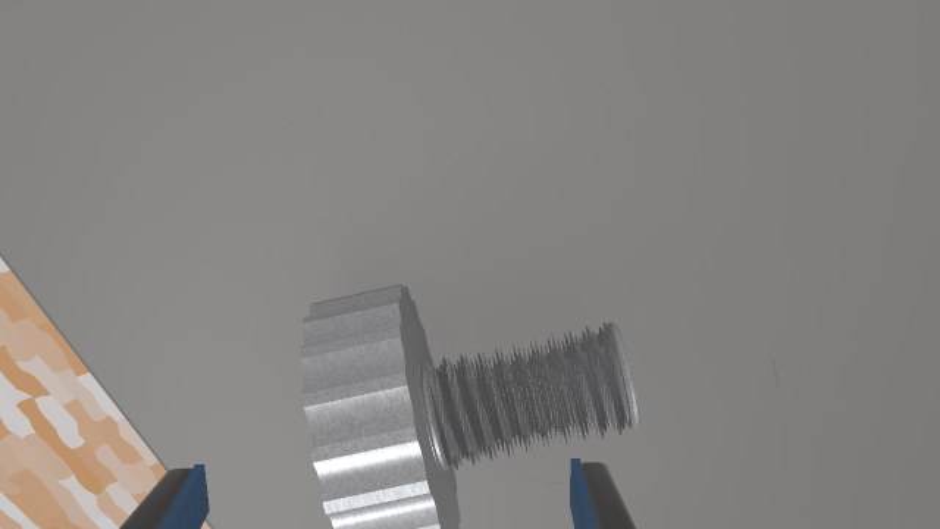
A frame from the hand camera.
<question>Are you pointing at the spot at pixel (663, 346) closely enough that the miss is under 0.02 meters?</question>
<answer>no</answer>
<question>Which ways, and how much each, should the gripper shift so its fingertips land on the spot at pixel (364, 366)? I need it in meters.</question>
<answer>The fingertips need to go 0.006 meters to the left, 0.003 meters up and 0.029 meters forward.</answer>
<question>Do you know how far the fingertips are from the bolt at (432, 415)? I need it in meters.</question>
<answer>0.036 meters in a straight line.</answer>
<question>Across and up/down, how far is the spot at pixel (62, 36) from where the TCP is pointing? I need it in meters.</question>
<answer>Slide 0.056 meters to the left and 0.052 meters up.</answer>
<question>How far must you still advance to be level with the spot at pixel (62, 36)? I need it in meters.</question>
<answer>0.051 meters more.</answer>
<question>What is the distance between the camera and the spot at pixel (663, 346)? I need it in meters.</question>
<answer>Somewhere near 0.180 meters.</answer>
